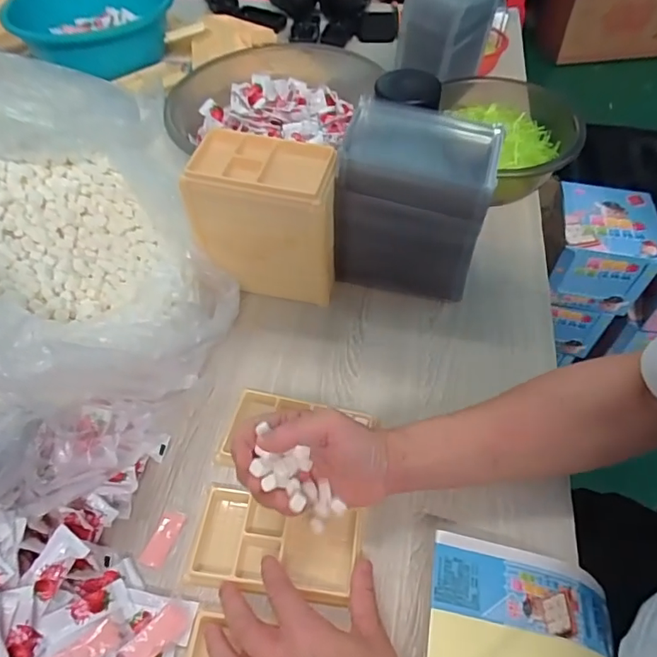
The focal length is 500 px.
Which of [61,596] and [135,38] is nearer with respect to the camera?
[61,596]

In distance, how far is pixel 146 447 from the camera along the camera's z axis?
448 millimetres

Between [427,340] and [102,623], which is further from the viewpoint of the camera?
[427,340]

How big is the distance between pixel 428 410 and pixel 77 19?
42.04 inches

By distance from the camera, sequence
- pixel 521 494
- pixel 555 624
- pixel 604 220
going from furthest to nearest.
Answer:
1. pixel 604 220
2. pixel 521 494
3. pixel 555 624

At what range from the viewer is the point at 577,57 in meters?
2.383

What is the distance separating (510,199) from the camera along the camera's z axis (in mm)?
646

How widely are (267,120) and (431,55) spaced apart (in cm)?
24.8

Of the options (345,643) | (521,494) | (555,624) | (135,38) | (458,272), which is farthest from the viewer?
(135,38)

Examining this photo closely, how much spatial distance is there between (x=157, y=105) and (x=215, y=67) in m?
0.152

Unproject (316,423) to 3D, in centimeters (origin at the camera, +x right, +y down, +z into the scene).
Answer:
(-0.9, 6.7, 35.2)

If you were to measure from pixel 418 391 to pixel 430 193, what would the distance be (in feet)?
0.618

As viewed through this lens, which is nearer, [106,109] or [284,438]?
[284,438]

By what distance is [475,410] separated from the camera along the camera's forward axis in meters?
0.384

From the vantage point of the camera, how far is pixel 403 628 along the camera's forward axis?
36.2 cm

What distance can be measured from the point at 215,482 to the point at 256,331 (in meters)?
0.167

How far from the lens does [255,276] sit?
1.766 ft

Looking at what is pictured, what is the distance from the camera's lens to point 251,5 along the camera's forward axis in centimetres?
106.6

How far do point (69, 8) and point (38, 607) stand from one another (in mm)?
1100

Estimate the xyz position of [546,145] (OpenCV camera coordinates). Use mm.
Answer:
(293, -246, 669)

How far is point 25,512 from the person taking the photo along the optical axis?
366 mm

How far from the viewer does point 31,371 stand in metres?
0.331

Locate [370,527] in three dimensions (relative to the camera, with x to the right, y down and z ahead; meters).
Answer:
(0.034, 0.163, 0.408)
